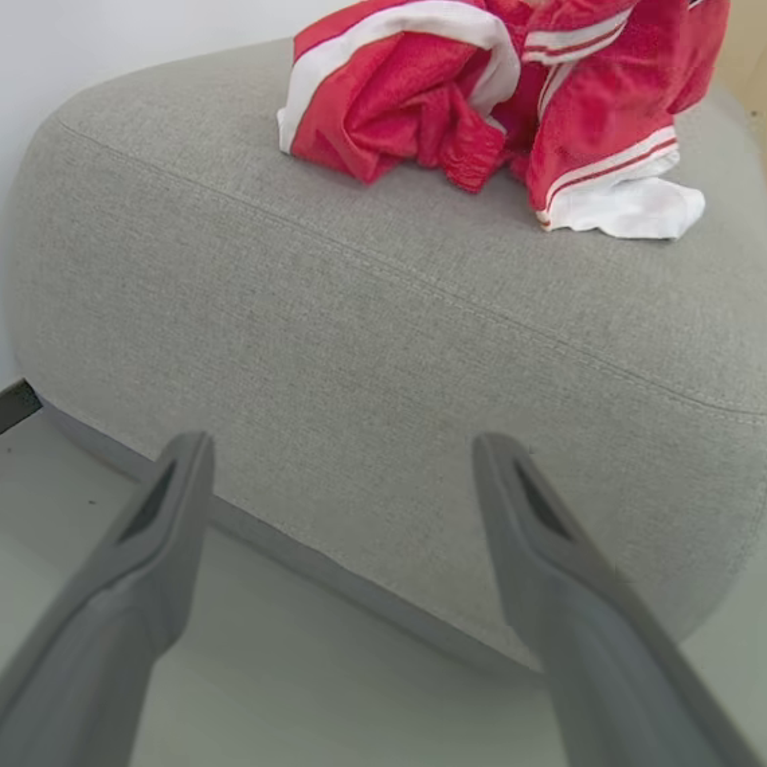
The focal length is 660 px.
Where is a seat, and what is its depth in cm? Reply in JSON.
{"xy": [370, 298], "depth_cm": 36.9}
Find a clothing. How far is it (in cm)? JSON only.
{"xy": [625, 57], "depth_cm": 33.3}
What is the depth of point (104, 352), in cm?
45.0
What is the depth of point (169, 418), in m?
0.449
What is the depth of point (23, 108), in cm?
47.8
